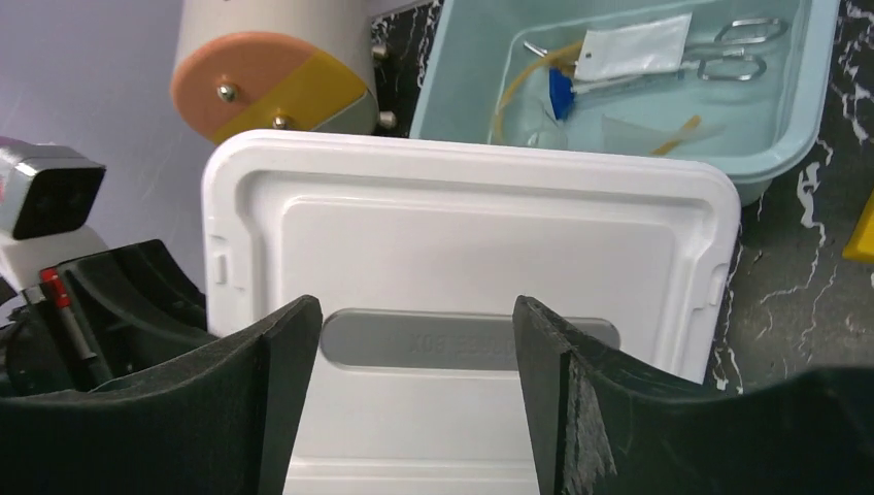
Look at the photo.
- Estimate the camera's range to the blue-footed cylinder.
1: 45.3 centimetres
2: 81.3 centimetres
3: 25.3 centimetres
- 1
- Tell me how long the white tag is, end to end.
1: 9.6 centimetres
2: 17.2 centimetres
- 1
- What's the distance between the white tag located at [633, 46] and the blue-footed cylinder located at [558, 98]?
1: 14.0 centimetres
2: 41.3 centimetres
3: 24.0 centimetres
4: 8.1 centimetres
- 4
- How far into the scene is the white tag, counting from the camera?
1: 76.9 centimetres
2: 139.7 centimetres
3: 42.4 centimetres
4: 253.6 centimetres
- 3
